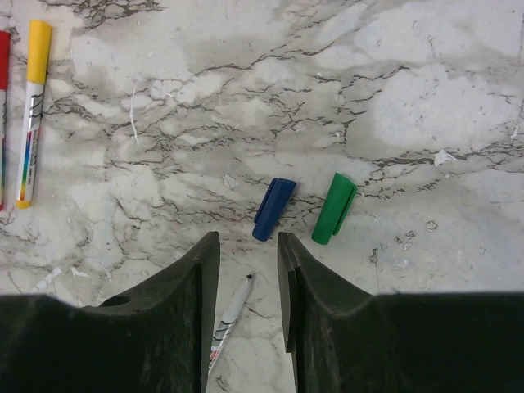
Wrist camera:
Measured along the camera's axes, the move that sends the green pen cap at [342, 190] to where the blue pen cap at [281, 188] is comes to 3.3 centimetres to the left, 0.1 centimetres up and 1.0 centimetres forward.
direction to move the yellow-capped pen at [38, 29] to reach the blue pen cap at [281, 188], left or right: right
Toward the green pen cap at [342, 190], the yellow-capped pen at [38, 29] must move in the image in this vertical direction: down.
